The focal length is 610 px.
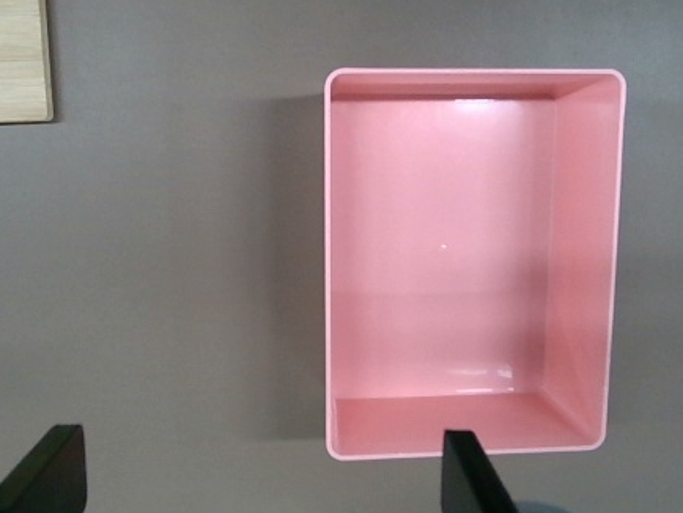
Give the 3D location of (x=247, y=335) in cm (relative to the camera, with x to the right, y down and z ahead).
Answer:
(-9.1, 7.7, 59.4)

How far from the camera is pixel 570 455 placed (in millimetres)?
653

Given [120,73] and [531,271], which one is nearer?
[120,73]

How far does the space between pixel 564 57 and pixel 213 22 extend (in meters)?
0.331

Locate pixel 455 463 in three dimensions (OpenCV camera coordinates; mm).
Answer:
(25, 45, 137)

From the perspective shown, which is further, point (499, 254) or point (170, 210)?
point (499, 254)

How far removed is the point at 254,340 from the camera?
23.46 inches

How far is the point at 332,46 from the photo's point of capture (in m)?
0.552

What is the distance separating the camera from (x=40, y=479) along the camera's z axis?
0.124m

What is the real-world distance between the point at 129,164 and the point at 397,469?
40.2 centimetres

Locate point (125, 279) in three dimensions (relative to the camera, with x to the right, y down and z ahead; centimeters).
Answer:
(-20.6, 2.1, 57.1)

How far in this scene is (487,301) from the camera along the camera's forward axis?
24.21 inches

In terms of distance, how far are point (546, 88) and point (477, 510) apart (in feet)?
1.671

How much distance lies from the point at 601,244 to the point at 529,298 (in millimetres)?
108

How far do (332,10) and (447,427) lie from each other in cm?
39.4

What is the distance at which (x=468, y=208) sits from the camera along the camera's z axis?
0.595 m

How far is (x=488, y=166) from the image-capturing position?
0.590 m

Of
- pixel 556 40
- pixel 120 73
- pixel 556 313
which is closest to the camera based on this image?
pixel 120 73

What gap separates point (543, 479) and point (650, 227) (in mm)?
280

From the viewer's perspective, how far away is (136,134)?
21.57 inches

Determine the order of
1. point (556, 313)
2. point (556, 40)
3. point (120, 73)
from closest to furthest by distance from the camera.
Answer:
point (120, 73) < point (556, 40) < point (556, 313)

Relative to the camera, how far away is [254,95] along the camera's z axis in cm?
55.3
